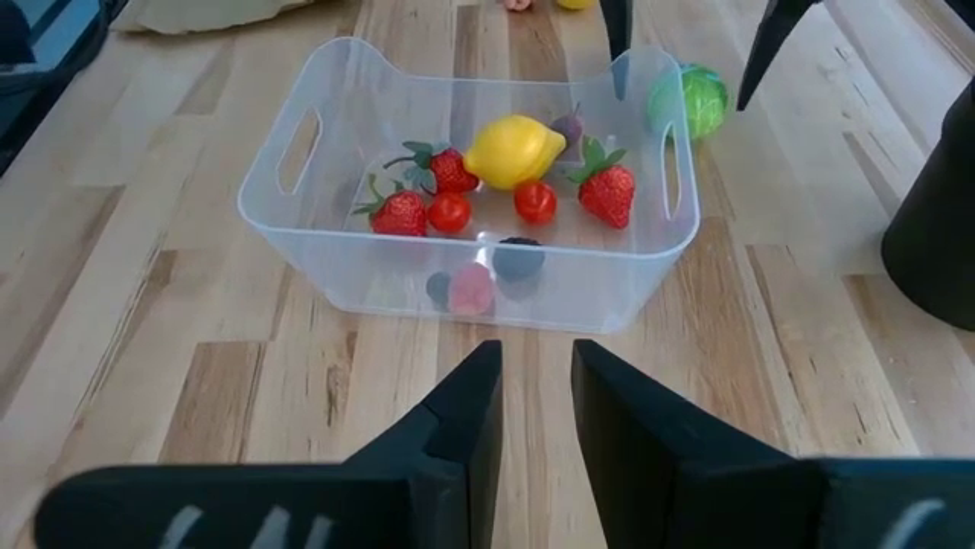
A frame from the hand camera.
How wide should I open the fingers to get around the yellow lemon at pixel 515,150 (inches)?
Approximately 1.7 inches

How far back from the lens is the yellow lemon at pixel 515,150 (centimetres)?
Approximately 27.6 centimetres

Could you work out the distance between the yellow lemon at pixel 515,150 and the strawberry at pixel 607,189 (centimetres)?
Approximately 5.6 centimetres

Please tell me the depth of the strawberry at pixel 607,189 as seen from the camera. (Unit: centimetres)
Approximately 28.2 centimetres

